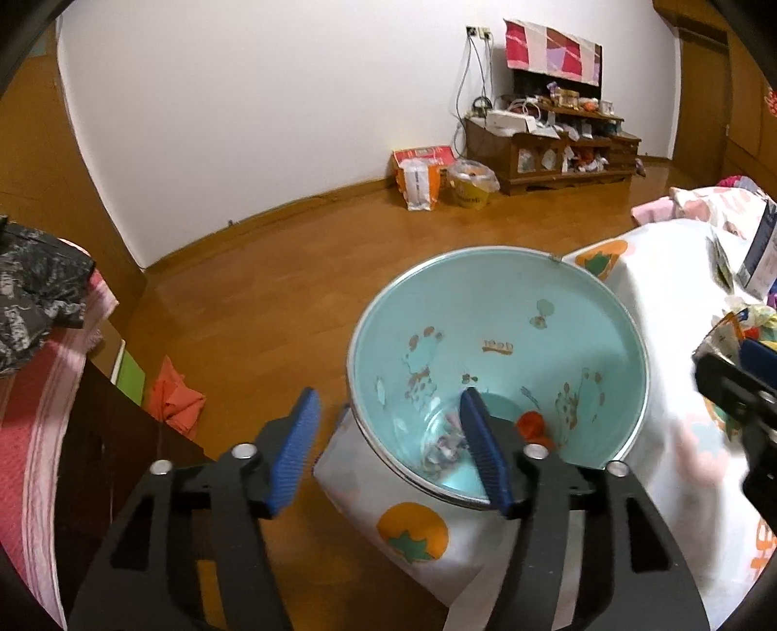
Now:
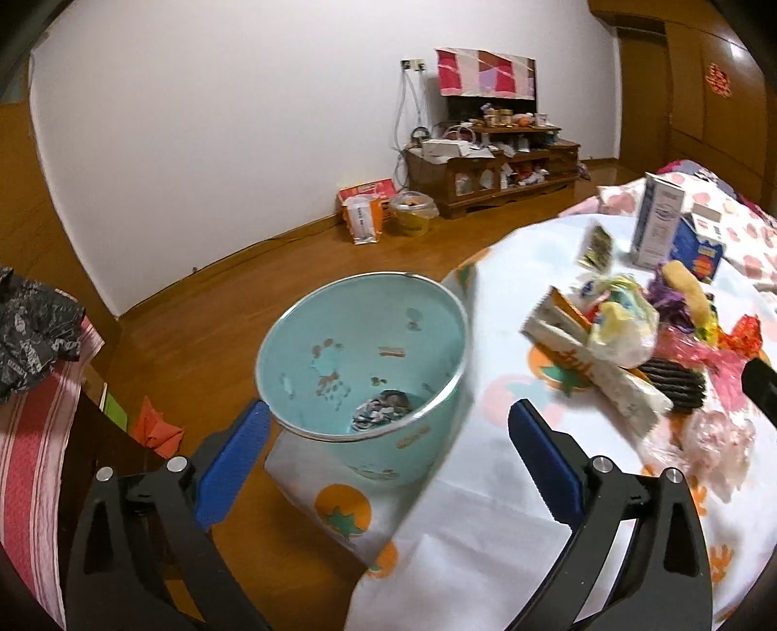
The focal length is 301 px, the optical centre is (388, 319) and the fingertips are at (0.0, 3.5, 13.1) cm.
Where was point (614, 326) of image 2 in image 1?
out of view
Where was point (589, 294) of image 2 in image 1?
[744, 324]
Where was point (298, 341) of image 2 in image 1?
[395, 329]
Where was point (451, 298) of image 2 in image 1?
[614, 299]
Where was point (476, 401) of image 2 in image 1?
[665, 447]
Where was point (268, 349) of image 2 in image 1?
[363, 338]
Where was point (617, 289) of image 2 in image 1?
[772, 325]
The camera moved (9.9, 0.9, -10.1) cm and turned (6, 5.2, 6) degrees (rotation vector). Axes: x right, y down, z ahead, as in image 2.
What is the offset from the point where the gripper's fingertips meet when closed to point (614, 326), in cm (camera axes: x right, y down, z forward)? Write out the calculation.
In image 1: out of view, so can't triangulate
Depth ≈ 16.1 cm
Right of the camera ≈ 15.3 cm
Down from the camera ≈ 0.5 cm
Offset = (right, down, depth) - fingertips = (15.3, 0.5, 16.1) - (0.0, 3.5, 13.1) = (15.3, -3.0, 3.0) cm
Between the fingers? no
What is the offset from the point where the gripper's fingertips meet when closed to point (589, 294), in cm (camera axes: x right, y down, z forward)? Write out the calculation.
In image 1: (744, 324)
Lens distortion: too large to triangulate
Depth ≈ 23.4 cm
Right of the camera ≈ 18.8 cm
Down from the camera ≈ -2.3 cm
Offset = (right, down, depth) - fingertips = (18.8, -2.3, 23.4) - (0.0, 3.5, 13.1) = (18.8, -5.8, 10.3) cm
Between the fingers? no
